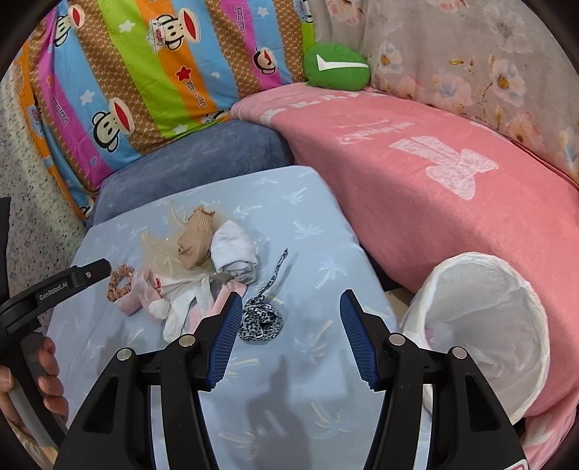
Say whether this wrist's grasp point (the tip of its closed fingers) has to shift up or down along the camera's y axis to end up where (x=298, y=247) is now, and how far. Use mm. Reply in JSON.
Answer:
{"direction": "up", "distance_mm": 30}

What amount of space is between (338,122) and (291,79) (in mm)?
656

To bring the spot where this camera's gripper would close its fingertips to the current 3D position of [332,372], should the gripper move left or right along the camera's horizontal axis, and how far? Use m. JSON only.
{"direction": "right", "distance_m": 0.040}

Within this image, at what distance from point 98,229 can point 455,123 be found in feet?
3.828

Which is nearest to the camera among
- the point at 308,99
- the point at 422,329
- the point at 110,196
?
the point at 422,329

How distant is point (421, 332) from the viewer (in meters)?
0.192

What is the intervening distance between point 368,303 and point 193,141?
0.880 meters

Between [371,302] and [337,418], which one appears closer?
[337,418]

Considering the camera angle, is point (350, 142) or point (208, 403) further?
point (350, 142)

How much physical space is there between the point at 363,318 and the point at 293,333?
0.159m

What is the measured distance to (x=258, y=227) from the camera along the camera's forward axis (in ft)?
1.166

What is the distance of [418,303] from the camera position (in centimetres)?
21.7

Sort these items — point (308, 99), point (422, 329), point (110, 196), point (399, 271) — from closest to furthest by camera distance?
point (422, 329)
point (399, 271)
point (110, 196)
point (308, 99)

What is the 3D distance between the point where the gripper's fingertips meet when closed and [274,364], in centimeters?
12.2

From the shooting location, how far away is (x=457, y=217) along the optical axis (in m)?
0.280

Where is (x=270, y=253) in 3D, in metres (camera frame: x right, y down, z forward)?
(-0.028, 0.015, 0.315)

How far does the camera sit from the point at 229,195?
430 millimetres

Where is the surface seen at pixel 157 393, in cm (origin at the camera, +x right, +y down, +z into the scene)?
(-15.7, 17.8, 18.4)

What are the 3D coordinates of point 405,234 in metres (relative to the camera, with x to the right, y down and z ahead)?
(0.218, -0.016, 0.391)

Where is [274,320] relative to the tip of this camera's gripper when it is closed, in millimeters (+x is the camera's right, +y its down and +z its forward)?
(-18, 46, 100)

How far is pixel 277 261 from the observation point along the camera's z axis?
0.997 feet

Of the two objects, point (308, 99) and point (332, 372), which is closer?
point (332, 372)

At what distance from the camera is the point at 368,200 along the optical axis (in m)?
0.453

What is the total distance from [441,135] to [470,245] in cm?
38.6

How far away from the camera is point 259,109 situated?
0.762 metres

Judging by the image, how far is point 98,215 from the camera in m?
0.511

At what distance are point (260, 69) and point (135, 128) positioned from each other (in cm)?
61.6
